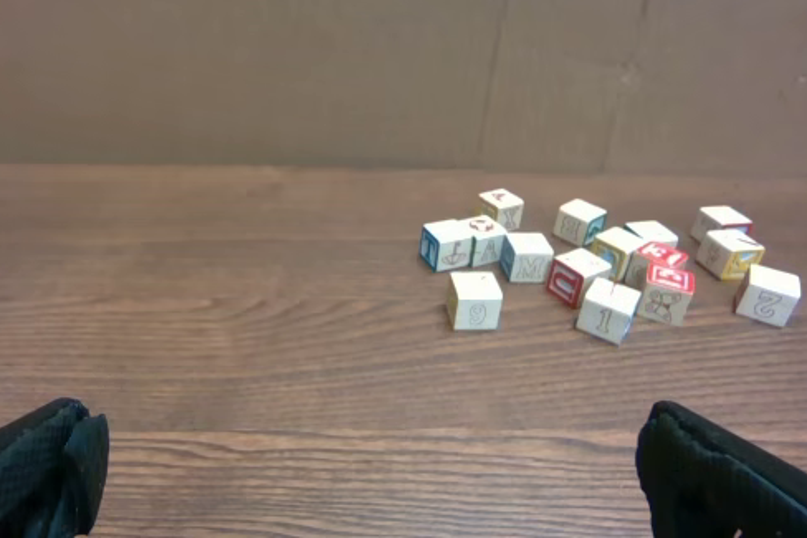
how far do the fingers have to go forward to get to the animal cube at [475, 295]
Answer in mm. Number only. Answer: 237
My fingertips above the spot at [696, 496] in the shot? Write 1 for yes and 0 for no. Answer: 1
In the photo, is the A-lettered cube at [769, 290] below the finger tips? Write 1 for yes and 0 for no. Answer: 0
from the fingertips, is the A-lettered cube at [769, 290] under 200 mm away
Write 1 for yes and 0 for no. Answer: 0
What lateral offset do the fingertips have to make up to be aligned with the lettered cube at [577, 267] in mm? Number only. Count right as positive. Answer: 162
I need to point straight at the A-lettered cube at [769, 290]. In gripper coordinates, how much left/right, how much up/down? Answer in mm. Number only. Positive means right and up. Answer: (292, -123)
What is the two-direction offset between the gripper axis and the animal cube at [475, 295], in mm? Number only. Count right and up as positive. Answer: (81, -119)
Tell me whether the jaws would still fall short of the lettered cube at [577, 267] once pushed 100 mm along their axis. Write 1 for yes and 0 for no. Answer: 1
